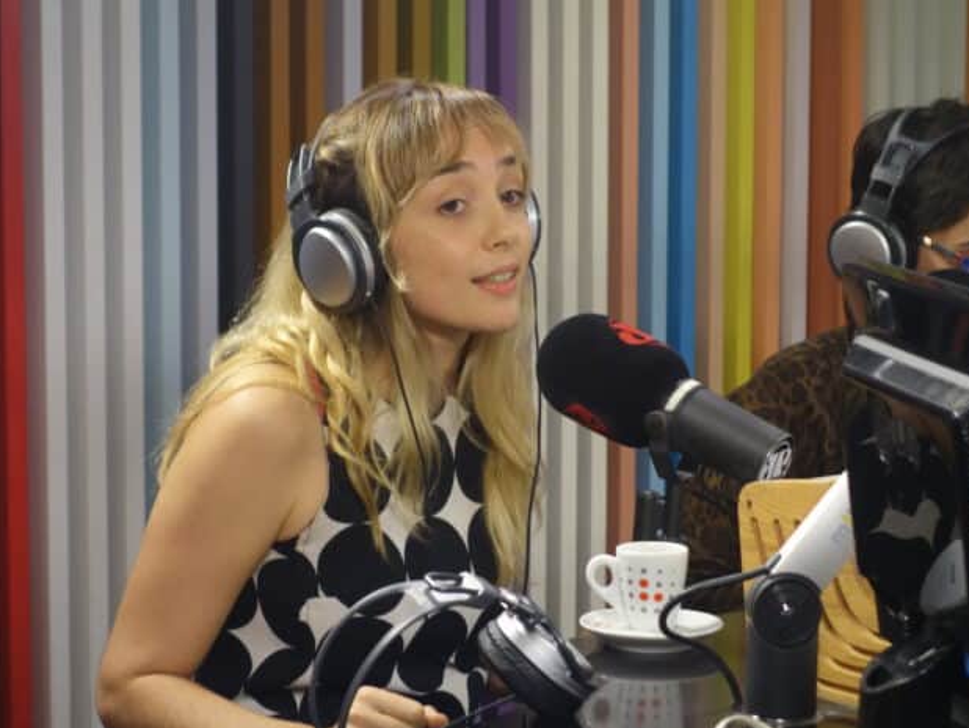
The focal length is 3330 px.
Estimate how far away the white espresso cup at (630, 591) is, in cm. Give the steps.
Opposite edges: (585, 580), (686, 580)
True size ≈ 8.4 cm
Apparent size = 686 - 585 = 101 px
Depth = focal length · true size / apparent size = 3330 · 8.4 / 101 = 277.0 cm
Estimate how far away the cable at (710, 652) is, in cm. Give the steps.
Opposite edges: (737, 572), (737, 710)
True size ≈ 10.5 cm
Apparent size = 710 - 572 = 138 px
Depth = focal length · true size / apparent size = 3330 · 10.5 / 138 = 253.4 cm
